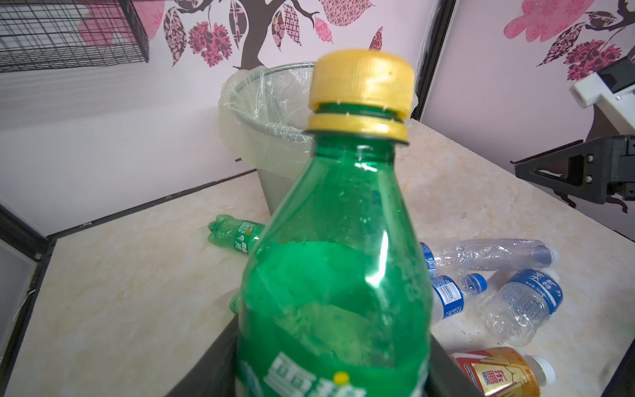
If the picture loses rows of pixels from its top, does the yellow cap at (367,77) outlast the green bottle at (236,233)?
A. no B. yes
A. no
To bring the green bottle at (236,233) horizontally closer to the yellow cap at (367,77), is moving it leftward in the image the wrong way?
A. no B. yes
B. yes
